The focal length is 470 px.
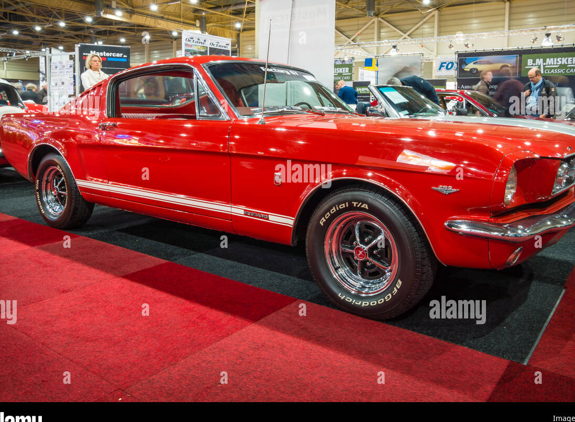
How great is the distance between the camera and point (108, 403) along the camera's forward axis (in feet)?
6.02

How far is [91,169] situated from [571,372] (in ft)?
11.7

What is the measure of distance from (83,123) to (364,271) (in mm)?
2674

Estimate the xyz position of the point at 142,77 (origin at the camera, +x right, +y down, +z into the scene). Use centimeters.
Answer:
(-114, -106, 369)

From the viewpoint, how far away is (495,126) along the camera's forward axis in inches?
106

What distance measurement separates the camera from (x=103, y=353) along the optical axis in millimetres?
2209

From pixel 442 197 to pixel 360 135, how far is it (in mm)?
537

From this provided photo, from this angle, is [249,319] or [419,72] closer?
[249,319]

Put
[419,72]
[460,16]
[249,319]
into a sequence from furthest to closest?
[460,16] → [419,72] → [249,319]

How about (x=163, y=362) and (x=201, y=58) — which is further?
(x=201, y=58)

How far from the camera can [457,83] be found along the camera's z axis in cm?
1372

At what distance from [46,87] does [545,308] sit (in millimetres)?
16671

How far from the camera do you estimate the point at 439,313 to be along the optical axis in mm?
2604

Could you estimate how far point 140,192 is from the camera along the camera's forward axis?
138 inches

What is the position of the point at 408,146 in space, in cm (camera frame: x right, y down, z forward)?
(58, -31, 221)

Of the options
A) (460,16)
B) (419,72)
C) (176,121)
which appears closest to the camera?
(176,121)

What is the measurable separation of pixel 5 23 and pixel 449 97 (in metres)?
25.5

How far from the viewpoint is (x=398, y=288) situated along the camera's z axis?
7.69 feet

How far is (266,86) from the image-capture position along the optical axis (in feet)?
10.4

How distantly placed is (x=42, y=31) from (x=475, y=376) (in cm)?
3114

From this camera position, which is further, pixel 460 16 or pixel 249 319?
pixel 460 16

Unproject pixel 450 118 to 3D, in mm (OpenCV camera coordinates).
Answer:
(1604, -906, 4500)

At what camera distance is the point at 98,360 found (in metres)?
2.15
